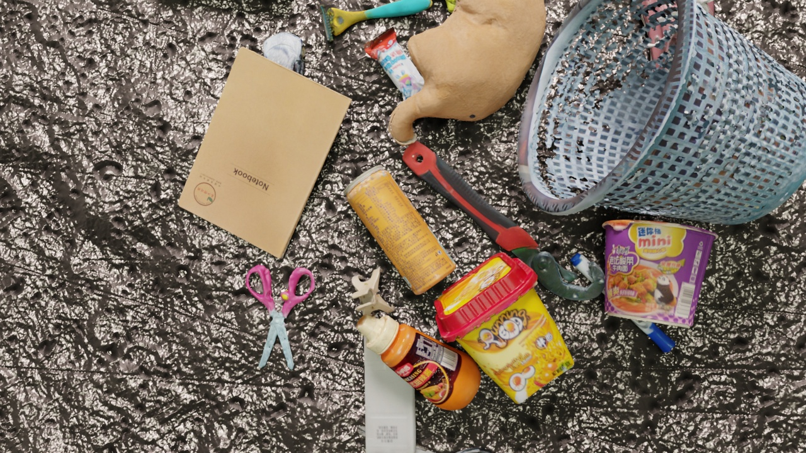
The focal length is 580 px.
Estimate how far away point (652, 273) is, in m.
0.550
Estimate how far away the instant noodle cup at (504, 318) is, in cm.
62.1
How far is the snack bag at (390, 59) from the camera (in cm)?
67.7
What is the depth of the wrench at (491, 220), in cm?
66.0
